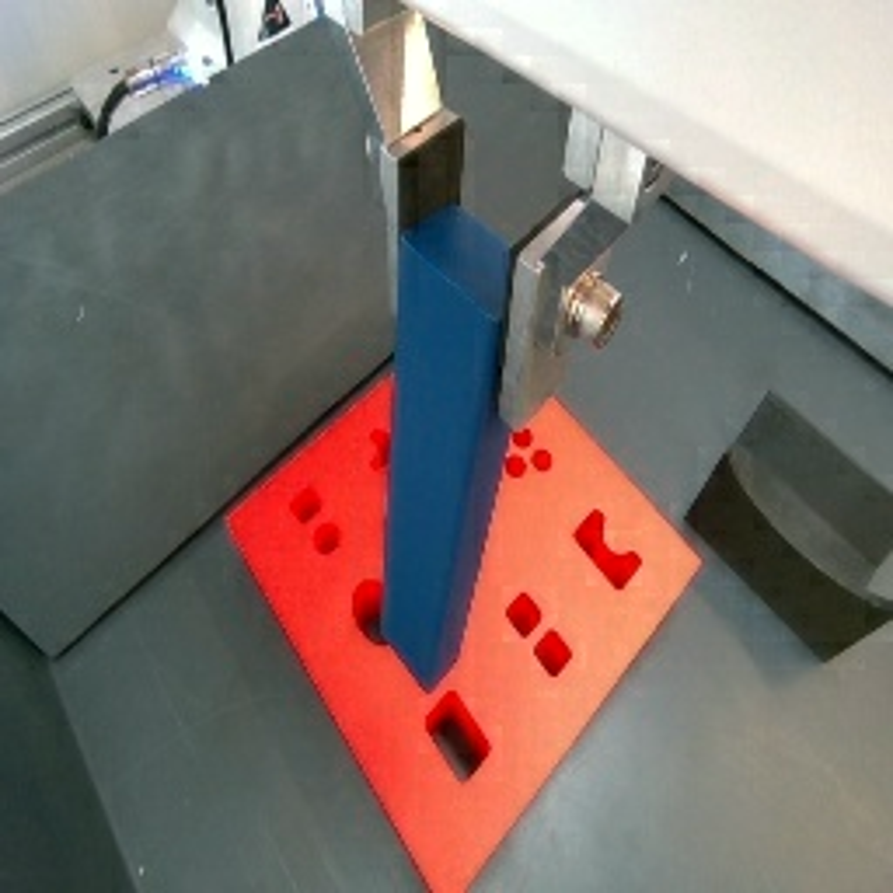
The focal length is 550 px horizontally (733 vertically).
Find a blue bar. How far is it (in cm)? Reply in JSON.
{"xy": [451, 437], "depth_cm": 15.4}
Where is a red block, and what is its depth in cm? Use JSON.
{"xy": [577, 573], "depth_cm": 36.0}
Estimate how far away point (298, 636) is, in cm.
34.1
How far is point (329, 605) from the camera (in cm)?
35.0
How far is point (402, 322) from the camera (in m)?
0.151
